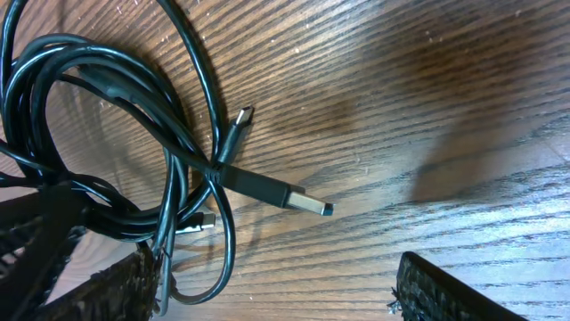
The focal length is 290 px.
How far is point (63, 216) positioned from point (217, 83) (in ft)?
0.315

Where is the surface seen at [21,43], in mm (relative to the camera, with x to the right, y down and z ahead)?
(-164, -73, 181)

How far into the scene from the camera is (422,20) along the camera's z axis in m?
0.084

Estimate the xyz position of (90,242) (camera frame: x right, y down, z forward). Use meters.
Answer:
(-0.189, 0.083, 0.282)

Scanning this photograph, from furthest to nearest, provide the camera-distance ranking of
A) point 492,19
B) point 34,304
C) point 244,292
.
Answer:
point 244,292 → point 34,304 → point 492,19

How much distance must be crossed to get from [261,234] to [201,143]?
0.059 m

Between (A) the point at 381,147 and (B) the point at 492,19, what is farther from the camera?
(A) the point at 381,147

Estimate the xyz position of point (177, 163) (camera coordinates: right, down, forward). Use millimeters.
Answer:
(-52, 2, 143)

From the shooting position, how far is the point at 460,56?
83 mm

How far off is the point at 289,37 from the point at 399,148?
5.6 centimetres

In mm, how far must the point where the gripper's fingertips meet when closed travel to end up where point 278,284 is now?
87

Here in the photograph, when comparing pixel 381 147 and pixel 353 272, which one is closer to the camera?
pixel 381 147

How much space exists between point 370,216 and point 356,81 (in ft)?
0.184

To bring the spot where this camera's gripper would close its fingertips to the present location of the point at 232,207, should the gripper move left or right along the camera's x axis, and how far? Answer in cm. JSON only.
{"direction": "left", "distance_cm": 2.7}

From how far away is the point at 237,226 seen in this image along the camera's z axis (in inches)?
6.45

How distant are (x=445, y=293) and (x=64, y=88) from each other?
0.225m

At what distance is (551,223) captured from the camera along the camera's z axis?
3.60 inches

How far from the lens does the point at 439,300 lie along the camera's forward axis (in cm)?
7.3

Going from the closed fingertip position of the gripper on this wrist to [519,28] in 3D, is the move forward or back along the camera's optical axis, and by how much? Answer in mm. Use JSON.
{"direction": "back", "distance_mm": 20}

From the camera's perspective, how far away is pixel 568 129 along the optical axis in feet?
0.261

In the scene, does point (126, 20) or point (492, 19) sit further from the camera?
point (126, 20)

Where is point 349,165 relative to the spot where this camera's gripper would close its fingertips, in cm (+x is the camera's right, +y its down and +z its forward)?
(2.7, -3.2, 2.0)

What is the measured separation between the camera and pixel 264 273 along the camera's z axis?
0.172 m

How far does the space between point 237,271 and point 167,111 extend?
0.110 metres

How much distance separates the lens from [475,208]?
0.100 m

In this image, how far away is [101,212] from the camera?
0.555ft

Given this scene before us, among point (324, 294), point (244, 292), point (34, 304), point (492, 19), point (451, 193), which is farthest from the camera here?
point (244, 292)
